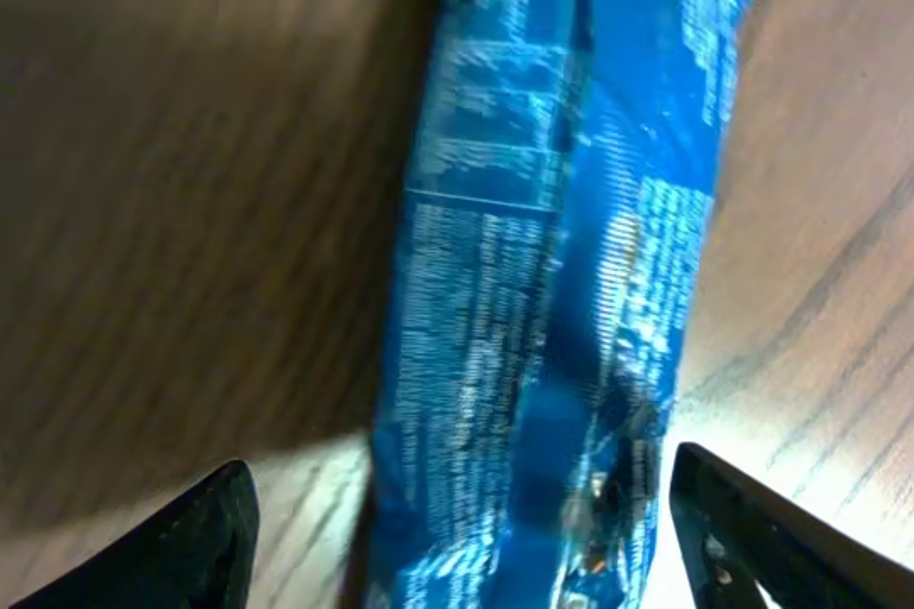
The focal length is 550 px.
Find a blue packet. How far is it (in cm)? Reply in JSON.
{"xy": [562, 171], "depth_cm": 8.5}
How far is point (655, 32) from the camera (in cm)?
8.7
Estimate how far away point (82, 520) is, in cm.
10.3
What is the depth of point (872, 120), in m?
0.127
